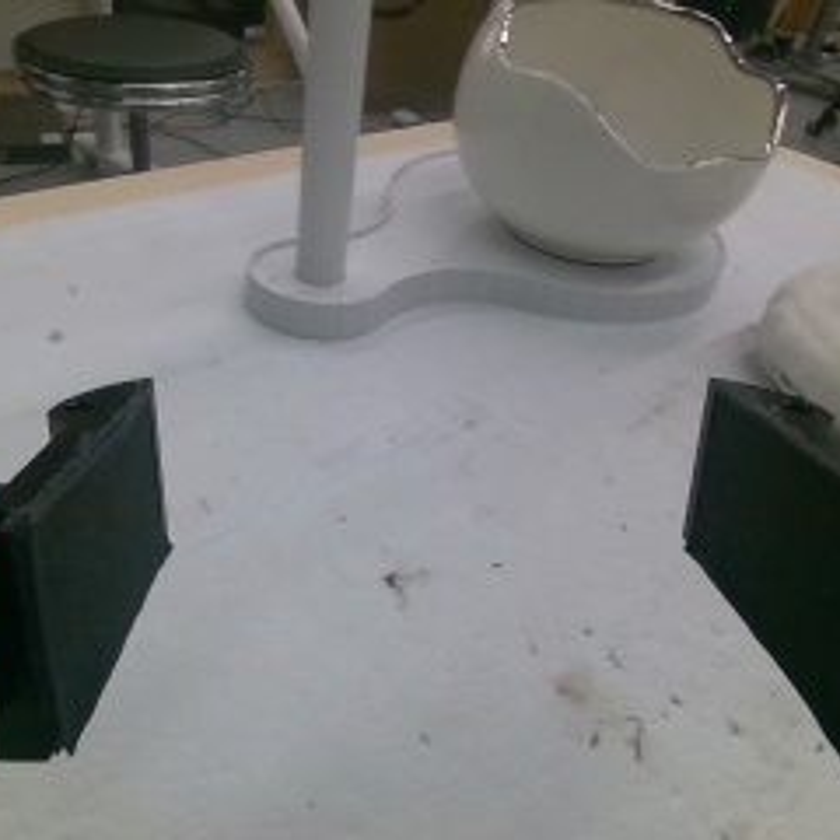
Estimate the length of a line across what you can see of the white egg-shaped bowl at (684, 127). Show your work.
Actual size ≈ 13.3 cm
Edge pixels: (456, 131), (778, 131)
Size in the image = 778 - 456 = 322 px
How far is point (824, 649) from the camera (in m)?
0.079
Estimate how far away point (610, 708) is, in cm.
18.1
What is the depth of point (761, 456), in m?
0.090
